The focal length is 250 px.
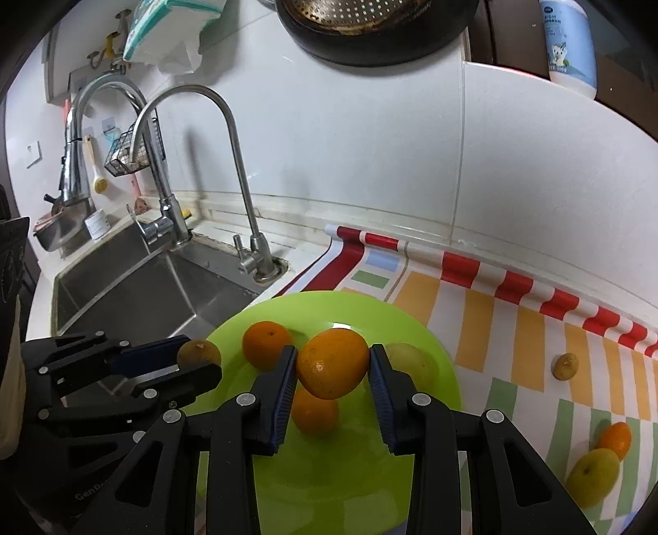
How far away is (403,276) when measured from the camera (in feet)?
0.961

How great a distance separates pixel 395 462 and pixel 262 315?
0.566 feet

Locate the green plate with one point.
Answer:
[436,354]

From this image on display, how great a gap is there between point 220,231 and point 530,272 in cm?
50.1

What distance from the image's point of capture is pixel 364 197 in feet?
0.993

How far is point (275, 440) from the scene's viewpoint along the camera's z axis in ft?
0.217

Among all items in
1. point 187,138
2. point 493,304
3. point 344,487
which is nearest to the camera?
point 344,487

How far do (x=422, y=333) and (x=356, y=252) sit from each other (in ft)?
0.535

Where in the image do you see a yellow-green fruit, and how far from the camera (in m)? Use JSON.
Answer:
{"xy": [415, 364], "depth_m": 0.147}

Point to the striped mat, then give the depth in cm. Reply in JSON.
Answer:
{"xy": [514, 329], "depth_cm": 21.0}

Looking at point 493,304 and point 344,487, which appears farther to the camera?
point 493,304

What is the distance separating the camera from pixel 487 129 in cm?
17.6

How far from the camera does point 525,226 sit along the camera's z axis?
8.14 inches

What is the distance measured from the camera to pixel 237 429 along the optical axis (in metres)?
0.062

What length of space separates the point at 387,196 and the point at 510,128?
16.6 centimetres

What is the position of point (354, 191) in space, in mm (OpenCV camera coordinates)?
(28, -115, 305)

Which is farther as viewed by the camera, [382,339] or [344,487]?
[382,339]

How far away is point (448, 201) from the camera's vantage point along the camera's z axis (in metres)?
0.246

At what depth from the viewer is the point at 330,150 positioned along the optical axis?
0.938 feet

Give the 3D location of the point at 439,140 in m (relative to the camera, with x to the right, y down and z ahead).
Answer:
(0.109, -0.144, 0.212)
